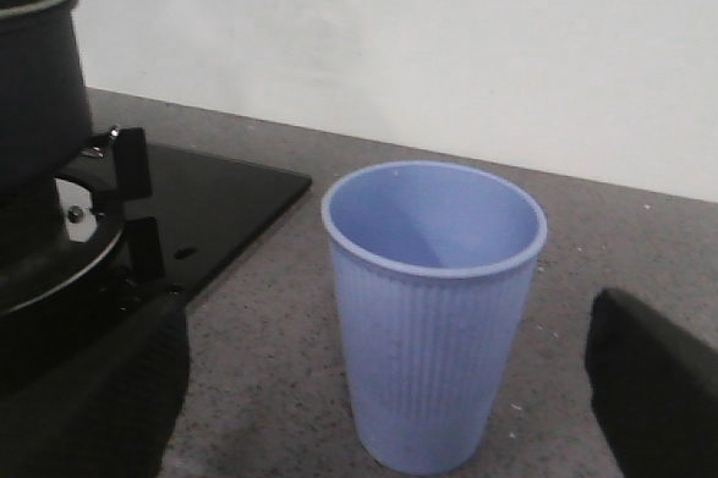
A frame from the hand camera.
Is the gripper's aim off the light blue ribbed cup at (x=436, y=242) by no more than 4 centimetres?
Answer:
No
Measured only along the gripper's pointing direction, how far away from the fingertips is the pot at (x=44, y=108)?
Answer:
20.0 centimetres
what's the forward distance to the light blue ribbed cup from the fingertips along the gripper's axis
Answer:
13.6 centimetres
For alignment with the pot, what lateral step should the arm take?
Answer:
Left 17.4 centimetres
